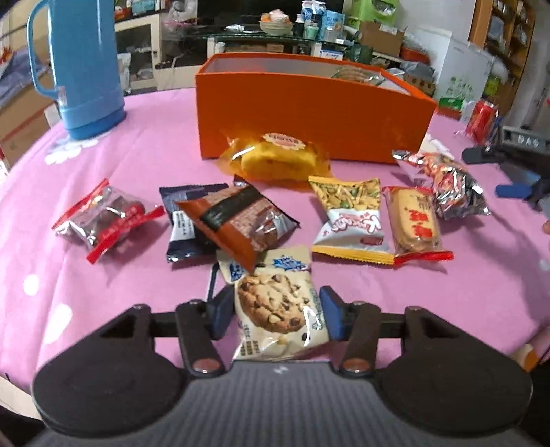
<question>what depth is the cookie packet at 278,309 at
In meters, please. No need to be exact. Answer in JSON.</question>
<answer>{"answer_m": 0.13}</answer>
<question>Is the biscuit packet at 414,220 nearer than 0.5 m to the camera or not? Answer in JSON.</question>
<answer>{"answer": true}</answer>
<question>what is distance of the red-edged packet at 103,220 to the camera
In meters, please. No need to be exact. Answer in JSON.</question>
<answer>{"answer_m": 0.17}</answer>
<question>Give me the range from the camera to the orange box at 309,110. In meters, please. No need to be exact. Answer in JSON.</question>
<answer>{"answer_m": 0.25}</answer>
